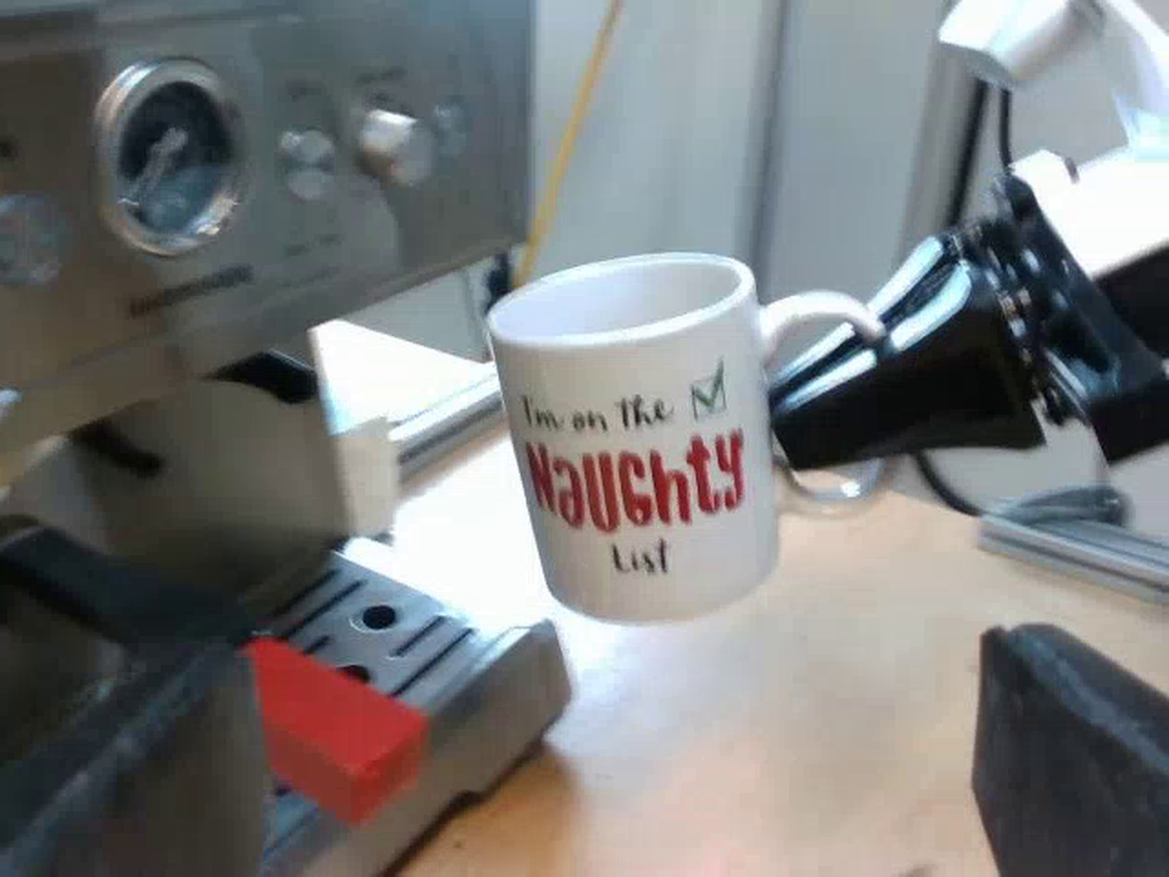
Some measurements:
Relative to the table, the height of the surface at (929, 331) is 237 mm.
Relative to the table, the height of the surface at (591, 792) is 0 mm.
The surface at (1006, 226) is 260 mm above the table.
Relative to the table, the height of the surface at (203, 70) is 301 mm.
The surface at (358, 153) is 272 mm above the table.
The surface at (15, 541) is 201 mm above the table.
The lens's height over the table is 351 mm.
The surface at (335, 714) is 194 mm above the table.
